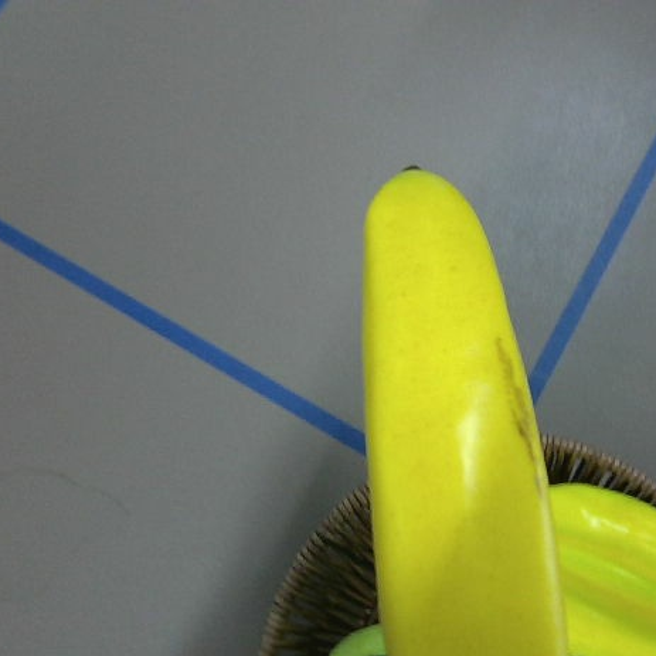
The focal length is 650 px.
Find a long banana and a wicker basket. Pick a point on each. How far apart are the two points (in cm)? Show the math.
Long banana: at (462, 517), depth ≈ 12.9 cm
Wicker basket: at (326, 595), depth ≈ 31.7 cm
Offset across the image ≈ 10.5 cm
Depth offset = 31.7 - 12.9 = 18.8 cm
Total distance = sqrt(offset across the image^2 + depth offset^2) = sqrt(10.5^2 + 18.8^2) = 21.5 cm
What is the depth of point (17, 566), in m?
0.352
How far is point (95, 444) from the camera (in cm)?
36.5
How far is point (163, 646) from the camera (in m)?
0.343
